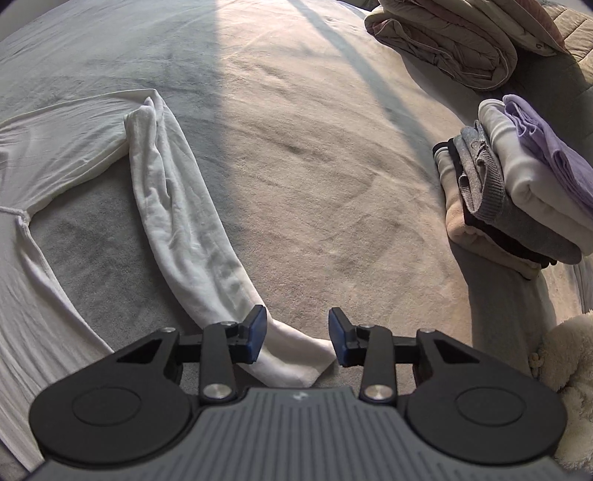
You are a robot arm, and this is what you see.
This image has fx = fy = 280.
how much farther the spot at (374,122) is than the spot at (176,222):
16.3 cm
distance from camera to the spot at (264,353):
17.9 cm
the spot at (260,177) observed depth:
26.7 cm
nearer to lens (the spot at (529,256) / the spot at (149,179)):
the spot at (149,179)
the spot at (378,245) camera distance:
26.2 cm
